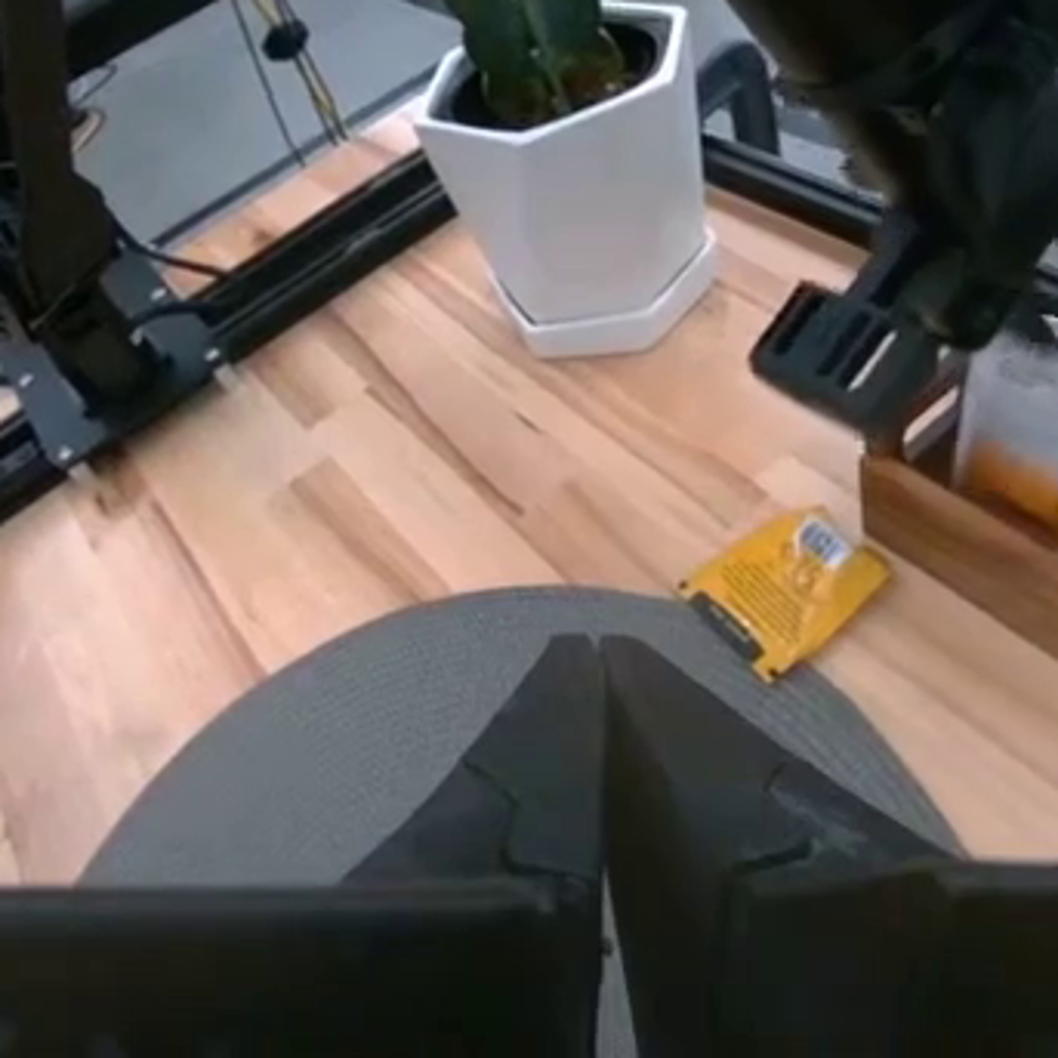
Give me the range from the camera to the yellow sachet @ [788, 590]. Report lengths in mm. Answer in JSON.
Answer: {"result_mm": 414}
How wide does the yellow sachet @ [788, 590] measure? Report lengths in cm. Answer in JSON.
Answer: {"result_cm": 6.1}
